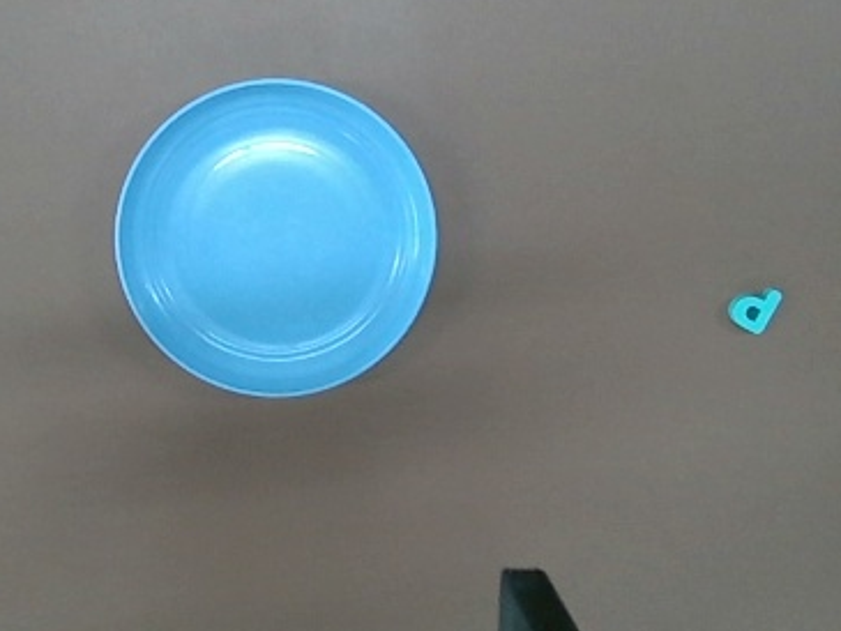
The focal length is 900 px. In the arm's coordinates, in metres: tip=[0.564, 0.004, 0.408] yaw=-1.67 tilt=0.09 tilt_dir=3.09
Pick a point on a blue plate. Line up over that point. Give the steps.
Blue plate: at (275, 229)
Spot straight below the gripper: (276, 235)
Offset right in the picture ≈ 0.000 m
Offset up in the picture ≈ 0.004 m
Picture right, in the arm's axes = (cos(yaw), sin(yaw)) = (cos(-1.67), sin(-1.67)) = (-0.099, -0.995)
Picture up, in the arm's axes = (-sin(yaw), cos(yaw)) = (0.995, -0.099)
Move = offset right × picture right + offset up × picture up = 0.000 × (-0.099, -0.995) + 0.004 × (0.995, -0.099) = (0.004, 0.000) m
Target = tip + move = (0.564, 0.004) + (0.004, 0.000) = (0.568, 0.004) m
Length of the move = √(0.004² + 0.000²) = 0.004 m
Lined up before the move (within 0.02 m)? 0.004 < 0.02, so yes
